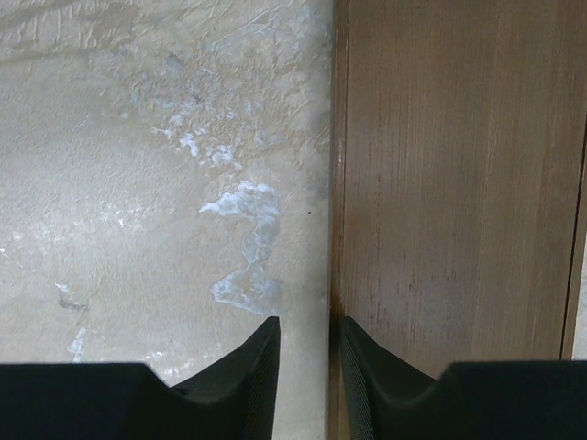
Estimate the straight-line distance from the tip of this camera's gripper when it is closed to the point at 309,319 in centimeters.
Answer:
3.5

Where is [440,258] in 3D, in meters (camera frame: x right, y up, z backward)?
(0.060, -0.015, -0.157)

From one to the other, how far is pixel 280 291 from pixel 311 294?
0.046 ft

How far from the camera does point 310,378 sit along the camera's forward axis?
183 mm

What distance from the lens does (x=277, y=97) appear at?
0.546ft

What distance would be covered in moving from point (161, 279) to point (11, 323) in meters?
0.068

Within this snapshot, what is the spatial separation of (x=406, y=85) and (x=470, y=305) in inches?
3.63

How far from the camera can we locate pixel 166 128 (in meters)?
0.168

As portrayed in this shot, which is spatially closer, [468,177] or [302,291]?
[468,177]

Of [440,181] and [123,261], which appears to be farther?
[123,261]

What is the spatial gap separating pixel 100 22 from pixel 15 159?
66 mm

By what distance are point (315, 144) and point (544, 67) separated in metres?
0.094

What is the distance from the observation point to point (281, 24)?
163 mm

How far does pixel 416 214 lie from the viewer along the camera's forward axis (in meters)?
0.155

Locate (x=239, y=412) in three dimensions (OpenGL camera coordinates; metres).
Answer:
(-0.009, -0.032, -0.066)

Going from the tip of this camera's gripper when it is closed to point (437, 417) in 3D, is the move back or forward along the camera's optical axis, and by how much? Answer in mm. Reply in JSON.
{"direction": "back", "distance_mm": 102}

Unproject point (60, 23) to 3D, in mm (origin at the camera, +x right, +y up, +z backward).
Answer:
(-92, 78, -162)

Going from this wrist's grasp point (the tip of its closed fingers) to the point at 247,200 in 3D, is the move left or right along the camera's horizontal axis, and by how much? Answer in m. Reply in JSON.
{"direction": "left", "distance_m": 0.026}

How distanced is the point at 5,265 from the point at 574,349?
0.263 meters

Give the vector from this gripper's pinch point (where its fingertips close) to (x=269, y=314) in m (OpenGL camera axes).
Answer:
(-0.017, -0.005, -0.033)

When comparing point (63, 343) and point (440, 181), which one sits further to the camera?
point (63, 343)

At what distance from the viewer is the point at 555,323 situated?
163 mm

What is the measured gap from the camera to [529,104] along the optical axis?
0.490 ft

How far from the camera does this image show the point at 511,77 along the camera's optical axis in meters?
0.148

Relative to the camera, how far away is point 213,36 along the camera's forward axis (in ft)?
0.535
